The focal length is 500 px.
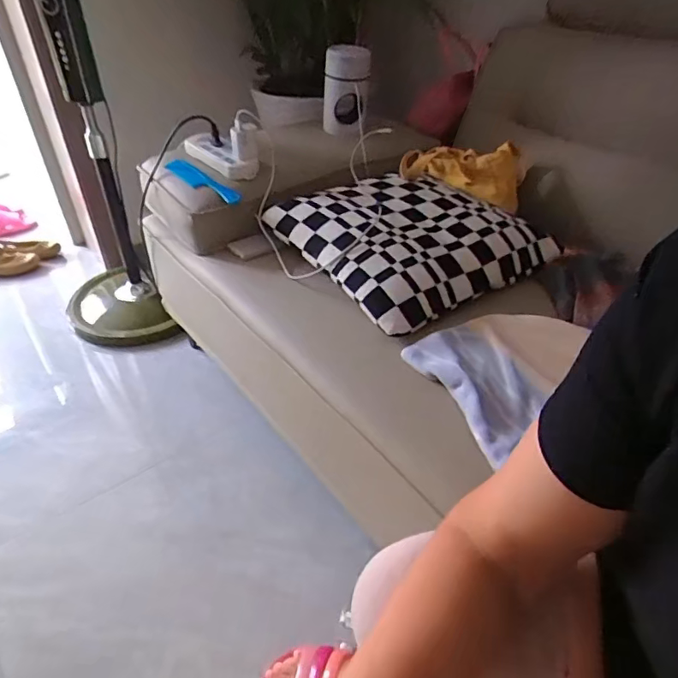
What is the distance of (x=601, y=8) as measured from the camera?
2.936 feet

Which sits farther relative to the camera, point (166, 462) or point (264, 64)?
point (264, 64)

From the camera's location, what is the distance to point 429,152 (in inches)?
42.26

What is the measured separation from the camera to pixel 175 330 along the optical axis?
1.39 metres

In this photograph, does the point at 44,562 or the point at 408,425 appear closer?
the point at 408,425

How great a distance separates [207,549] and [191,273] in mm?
533

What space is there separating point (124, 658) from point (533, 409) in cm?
75.1

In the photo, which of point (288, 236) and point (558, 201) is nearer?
point (288, 236)

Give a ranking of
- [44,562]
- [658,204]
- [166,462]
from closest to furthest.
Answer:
[44,562] < [166,462] < [658,204]

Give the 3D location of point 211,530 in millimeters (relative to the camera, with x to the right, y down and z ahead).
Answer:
(-250, 374, 975)

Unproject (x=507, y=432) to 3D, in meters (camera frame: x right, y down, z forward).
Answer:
(0.208, 0.116, 0.620)

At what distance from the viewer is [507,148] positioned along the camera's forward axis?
1042 mm

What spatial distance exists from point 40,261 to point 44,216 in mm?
370

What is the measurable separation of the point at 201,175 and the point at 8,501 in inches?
30.00

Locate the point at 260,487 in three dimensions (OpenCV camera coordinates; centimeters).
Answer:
(-16.3, 30.8, 103.7)

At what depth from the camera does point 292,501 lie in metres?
1.01

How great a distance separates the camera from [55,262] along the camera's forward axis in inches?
68.70

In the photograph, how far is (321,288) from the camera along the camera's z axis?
88.9 cm

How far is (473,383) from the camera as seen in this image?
0.67 metres

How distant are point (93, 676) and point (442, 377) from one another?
71.6cm

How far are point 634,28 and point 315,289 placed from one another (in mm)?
766

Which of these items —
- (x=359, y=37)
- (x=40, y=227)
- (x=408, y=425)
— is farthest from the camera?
(x=40, y=227)

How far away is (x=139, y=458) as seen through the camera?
1077mm
